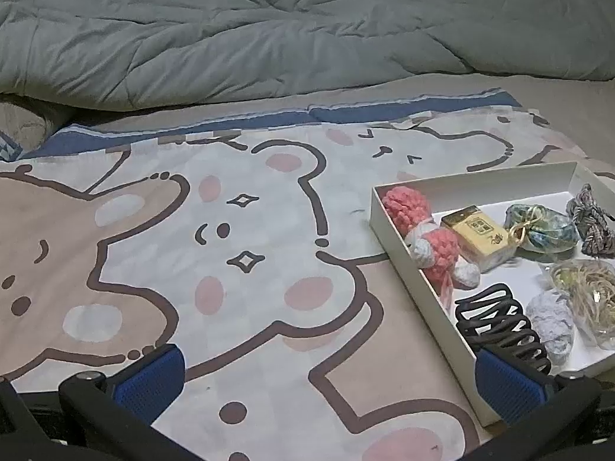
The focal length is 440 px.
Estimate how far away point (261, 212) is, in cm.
49.3
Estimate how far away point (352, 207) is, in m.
0.51
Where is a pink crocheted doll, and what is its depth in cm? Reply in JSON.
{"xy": [434, 247], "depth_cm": 39.6}
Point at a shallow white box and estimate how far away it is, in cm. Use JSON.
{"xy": [543, 183], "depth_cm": 54.1}
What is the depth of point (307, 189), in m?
0.53
